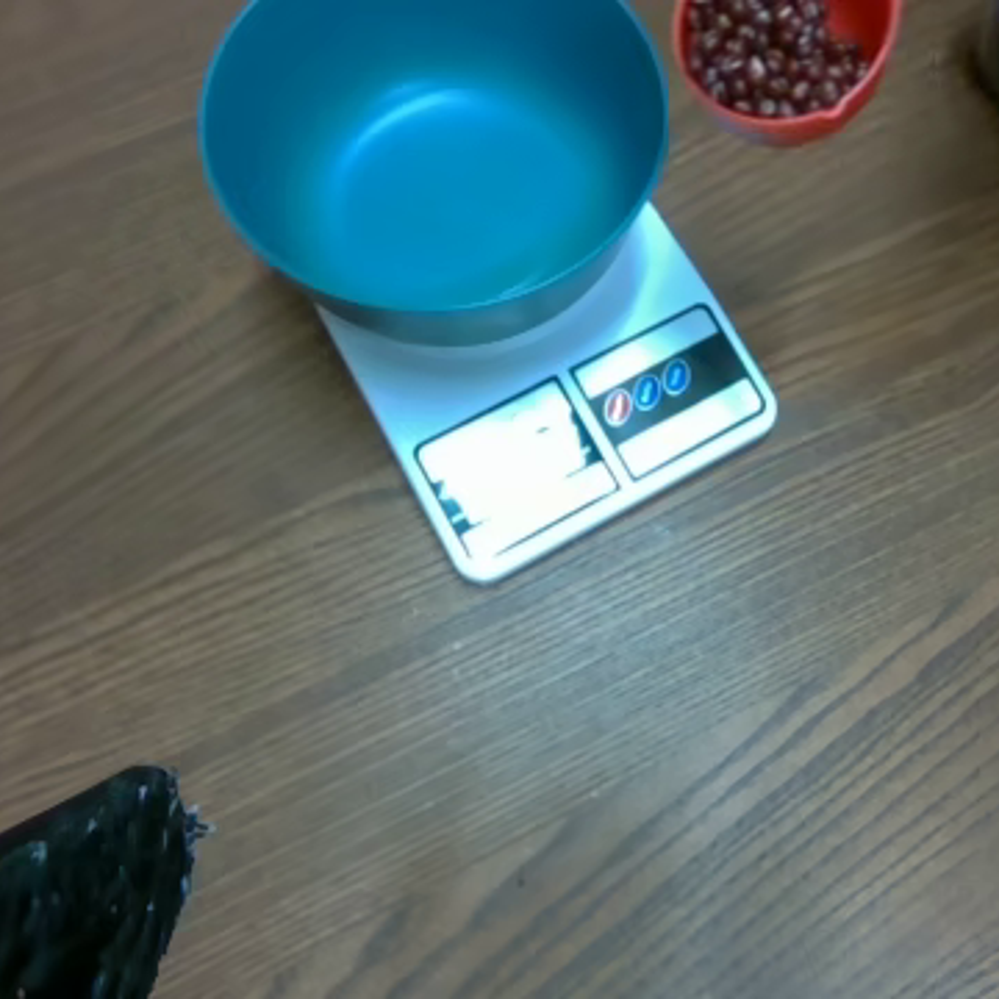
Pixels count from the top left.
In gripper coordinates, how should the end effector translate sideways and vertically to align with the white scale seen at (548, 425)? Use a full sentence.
The alignment correction needed for the white scale seen at (548, 425) in the gripper's own frame is 33 mm to the left and 65 mm down.

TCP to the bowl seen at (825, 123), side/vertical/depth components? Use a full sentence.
To land the fingertips on the bowl seen at (825, 123), translate the gripper 58 mm to the right, 56 mm up and 216 mm forward.

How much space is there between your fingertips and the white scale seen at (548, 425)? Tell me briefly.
Distance from the fingertips to the white scale: 288 mm.

